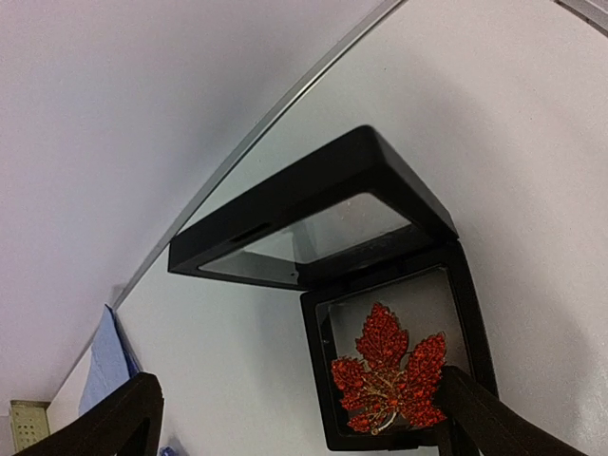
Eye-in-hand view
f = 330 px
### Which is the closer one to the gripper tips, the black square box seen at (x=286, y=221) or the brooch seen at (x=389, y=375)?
the brooch

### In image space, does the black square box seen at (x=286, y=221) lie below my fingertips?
no

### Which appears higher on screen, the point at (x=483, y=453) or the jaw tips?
the jaw tips

